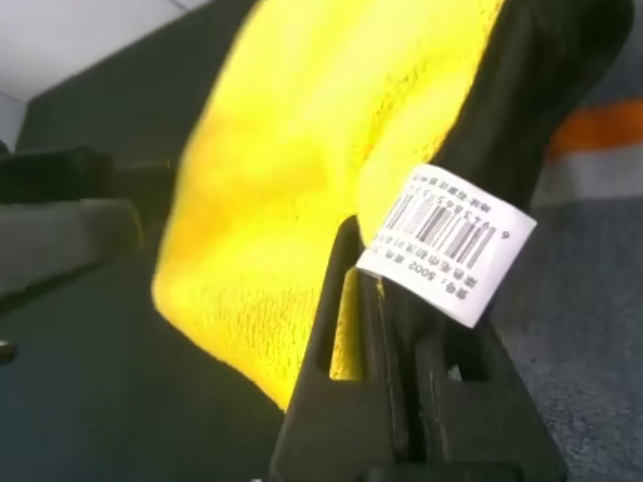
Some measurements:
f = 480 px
**Question:** Please compute the straight-line distance between the surface at (265, 218) and the surface at (544, 9). (Unit: inches) A rough figure will do.
**Answer:** 4 in

**Question:** distance the surface at (5, 246) and the surface at (147, 257)
(Unit: inches) A rough figure will do.
**Answer:** 12 in

**Question:** Figure out whether the surface at (5, 246) or the surface at (265, 218) is nearer the camera.
**Answer:** The surface at (5, 246)

**Question:** From this vantage point, how far off is the surface at (336, 420)? (Unit: inches) A rough figure will do.
**Answer:** 3 in

**Question:** which of the surface at (358, 122) and the surface at (544, 9) does the camera see from farther away
**Answer:** The surface at (358, 122)

